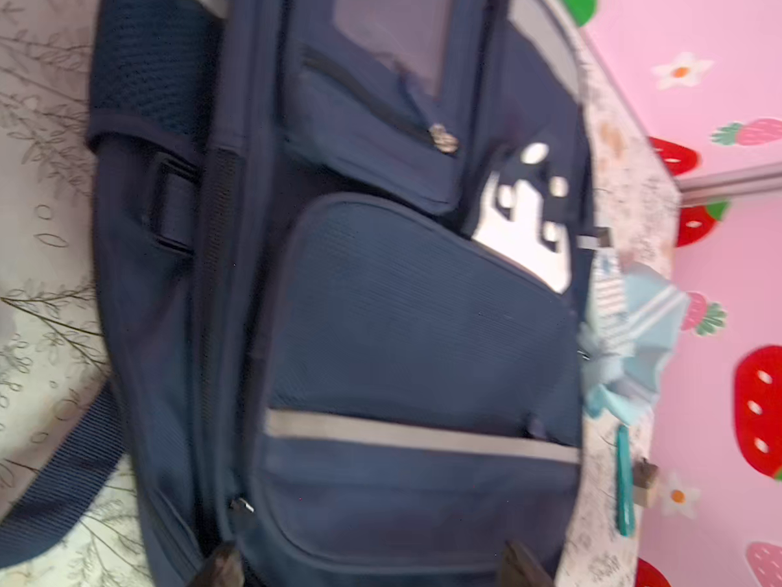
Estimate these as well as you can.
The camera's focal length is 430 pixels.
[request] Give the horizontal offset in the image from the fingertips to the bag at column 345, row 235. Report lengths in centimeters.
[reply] About 1.0 cm to the left.
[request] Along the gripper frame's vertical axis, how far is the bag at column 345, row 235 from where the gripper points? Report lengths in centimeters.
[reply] You'd move 2.9 cm up.
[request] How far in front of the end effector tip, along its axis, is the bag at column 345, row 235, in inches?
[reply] 5.2 in forward.
